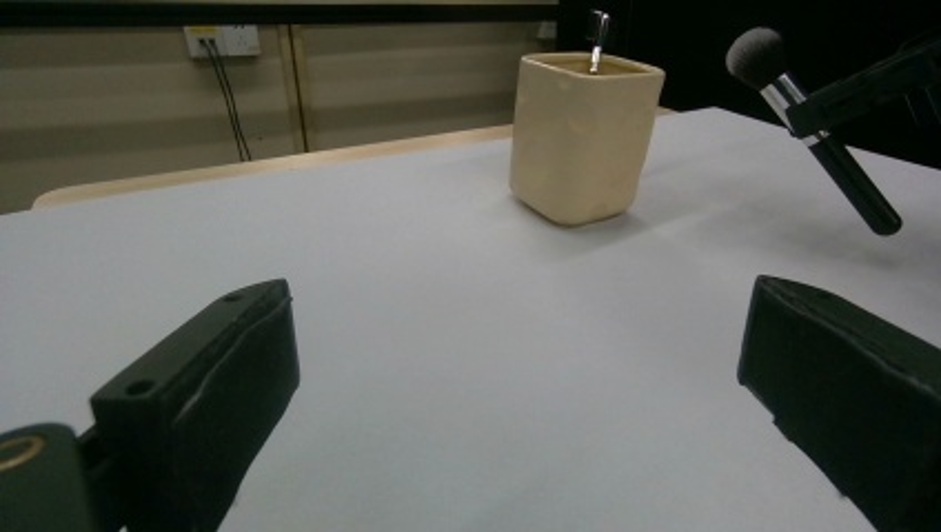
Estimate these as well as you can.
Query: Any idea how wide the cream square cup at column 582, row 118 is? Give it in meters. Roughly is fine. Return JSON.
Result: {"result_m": 0.09}
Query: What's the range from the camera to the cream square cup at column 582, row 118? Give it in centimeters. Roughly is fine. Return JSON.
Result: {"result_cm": 31}
